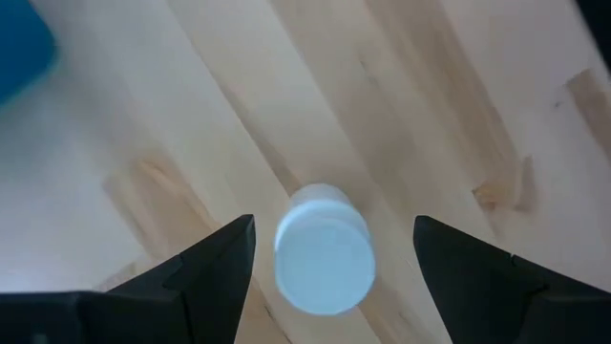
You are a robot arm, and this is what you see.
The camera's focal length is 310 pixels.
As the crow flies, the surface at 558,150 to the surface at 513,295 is 20.5 centimeters.
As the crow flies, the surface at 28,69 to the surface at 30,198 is 8.1 centimeters.
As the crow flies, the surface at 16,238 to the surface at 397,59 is 27.4 centimeters.
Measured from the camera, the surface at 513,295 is 6.2 centimeters away.
